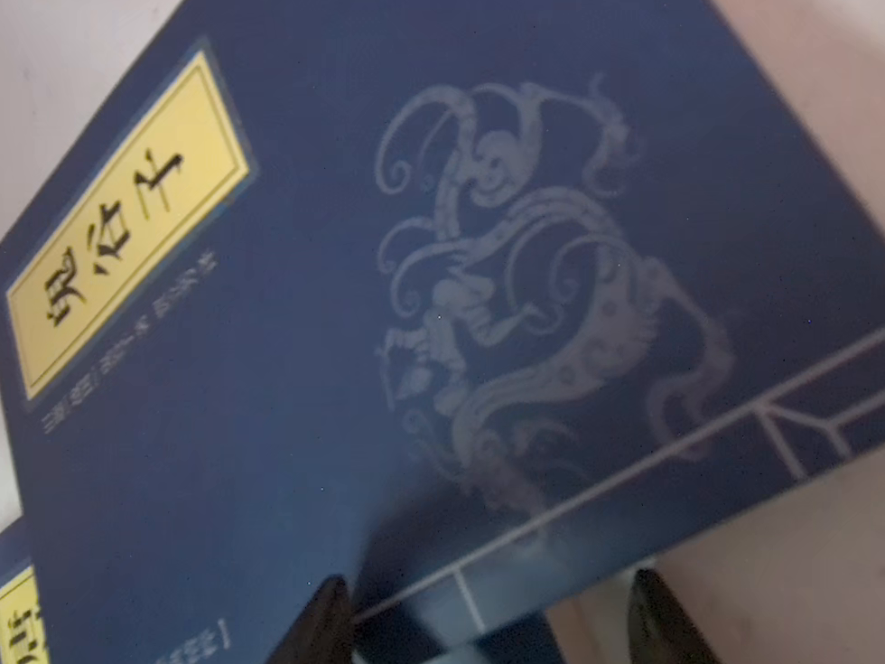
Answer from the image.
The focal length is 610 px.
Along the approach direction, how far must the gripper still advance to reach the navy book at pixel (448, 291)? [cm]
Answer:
That'd be 2.6cm.
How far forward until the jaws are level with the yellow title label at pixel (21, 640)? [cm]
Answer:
Estimated 4.0cm.
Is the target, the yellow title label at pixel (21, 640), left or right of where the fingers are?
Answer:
Easy: left.
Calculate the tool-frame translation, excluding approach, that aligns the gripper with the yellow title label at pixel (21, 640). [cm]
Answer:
The gripper should go 13.0cm left and 7.1cm down.
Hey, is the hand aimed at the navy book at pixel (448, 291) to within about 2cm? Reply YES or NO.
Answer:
NO
